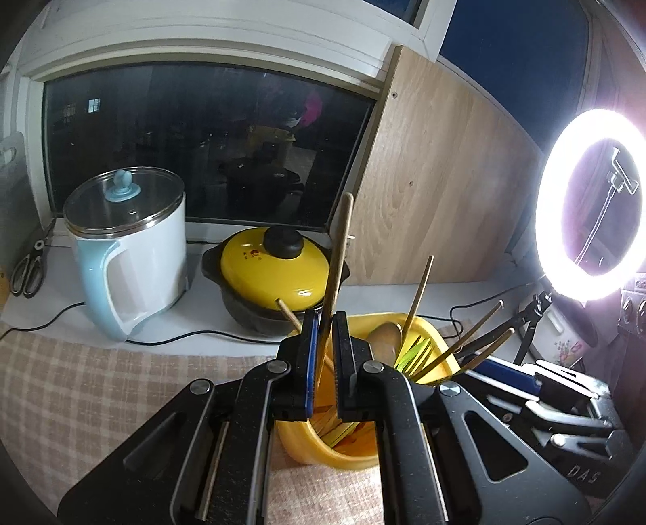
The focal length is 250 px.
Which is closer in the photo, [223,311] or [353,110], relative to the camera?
[223,311]

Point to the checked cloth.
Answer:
[101,364]

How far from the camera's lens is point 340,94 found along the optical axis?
1.162ft

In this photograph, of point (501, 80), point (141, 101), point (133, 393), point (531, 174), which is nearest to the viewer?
point (133, 393)

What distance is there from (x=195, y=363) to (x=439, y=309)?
18.22 inches

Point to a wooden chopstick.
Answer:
(337,258)

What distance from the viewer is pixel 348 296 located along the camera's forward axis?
0.438 meters

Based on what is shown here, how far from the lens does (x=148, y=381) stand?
205mm

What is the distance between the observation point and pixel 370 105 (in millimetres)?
378

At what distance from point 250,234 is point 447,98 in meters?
0.376

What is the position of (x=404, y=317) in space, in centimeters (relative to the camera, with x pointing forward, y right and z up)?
(21.5, 7.4, -5.6)

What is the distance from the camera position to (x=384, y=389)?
0.218ft

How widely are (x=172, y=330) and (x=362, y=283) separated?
339 millimetres

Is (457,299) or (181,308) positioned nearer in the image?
(181,308)

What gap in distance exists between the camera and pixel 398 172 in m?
0.362

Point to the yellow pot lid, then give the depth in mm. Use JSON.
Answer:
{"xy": [271, 270], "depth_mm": 279}

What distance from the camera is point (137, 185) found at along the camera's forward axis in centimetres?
23.7

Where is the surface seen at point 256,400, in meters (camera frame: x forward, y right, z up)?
(0.061, -0.019, -0.042)

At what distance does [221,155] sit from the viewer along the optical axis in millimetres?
372

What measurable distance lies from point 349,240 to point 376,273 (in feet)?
0.346
